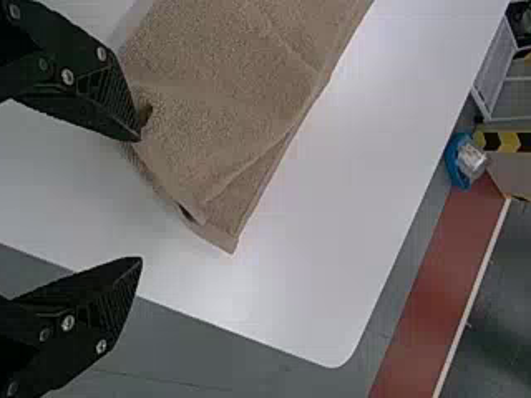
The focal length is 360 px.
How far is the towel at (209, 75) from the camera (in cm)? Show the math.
True size: about 16.3 cm
Edges: (134, 34), (298, 125)
Apparent size = sqrt((298 - 134)^2 + (125 - 34)^2) = 188 px
Distance from the camera = focal length * true size / apparent size = 360 * 16.3 / 188 = 31.2 cm
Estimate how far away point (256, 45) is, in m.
0.314
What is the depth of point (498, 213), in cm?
277.3
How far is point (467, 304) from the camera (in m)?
2.675
